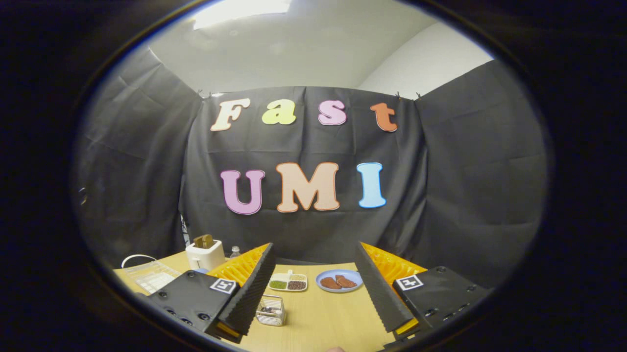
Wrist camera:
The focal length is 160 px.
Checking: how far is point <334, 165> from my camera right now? About 91.5 centimeters from the camera.
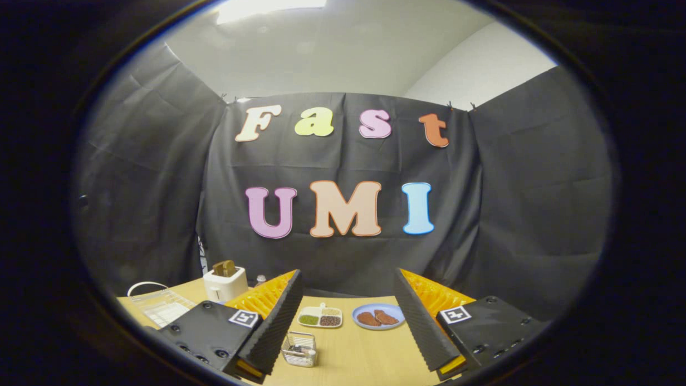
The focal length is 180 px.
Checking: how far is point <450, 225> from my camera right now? About 80.0 centimeters from the camera.
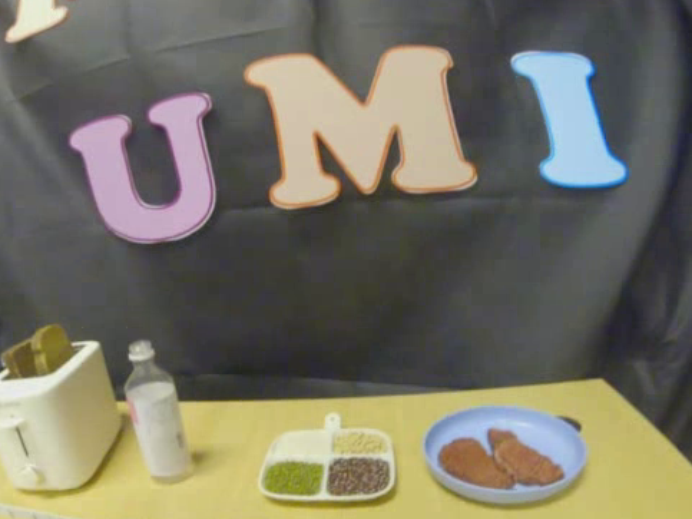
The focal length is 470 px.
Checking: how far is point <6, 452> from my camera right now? About 41.0 centimeters from the camera.
